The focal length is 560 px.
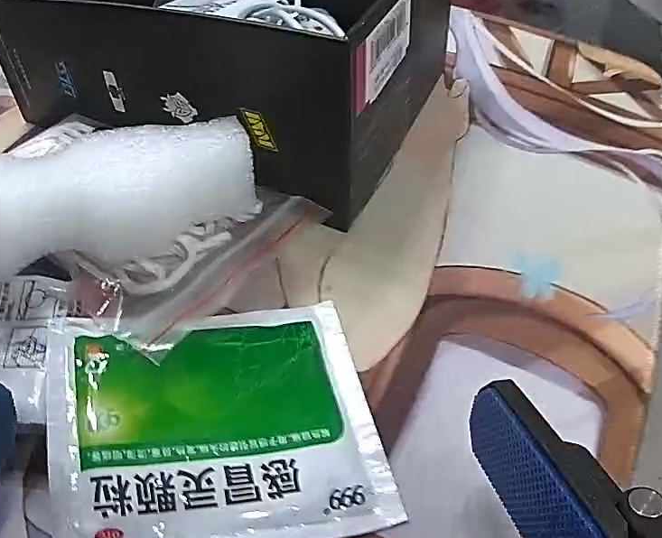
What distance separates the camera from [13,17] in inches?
7.20

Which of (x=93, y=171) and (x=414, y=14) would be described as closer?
(x=93, y=171)

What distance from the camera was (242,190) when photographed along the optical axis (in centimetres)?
15.8

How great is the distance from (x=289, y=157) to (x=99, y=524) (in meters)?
0.123

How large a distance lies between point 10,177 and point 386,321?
120 millimetres

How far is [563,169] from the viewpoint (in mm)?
212

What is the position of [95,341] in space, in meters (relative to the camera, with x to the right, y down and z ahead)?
(-0.063, 0.020, 0.139)

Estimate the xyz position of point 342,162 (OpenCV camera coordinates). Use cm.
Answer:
(0.4, -3.2, 16.9)

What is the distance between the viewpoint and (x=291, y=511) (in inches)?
4.96

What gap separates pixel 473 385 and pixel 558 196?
9.0cm

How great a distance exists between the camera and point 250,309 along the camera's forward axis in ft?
0.569

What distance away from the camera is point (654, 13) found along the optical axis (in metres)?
0.314

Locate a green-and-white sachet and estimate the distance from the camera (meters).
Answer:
(219, 438), 0.133 meters

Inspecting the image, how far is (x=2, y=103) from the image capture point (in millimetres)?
253

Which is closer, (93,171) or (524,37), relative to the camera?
(93,171)

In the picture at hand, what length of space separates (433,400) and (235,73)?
113mm

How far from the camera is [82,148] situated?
0.145 metres

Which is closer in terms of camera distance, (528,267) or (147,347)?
(147,347)
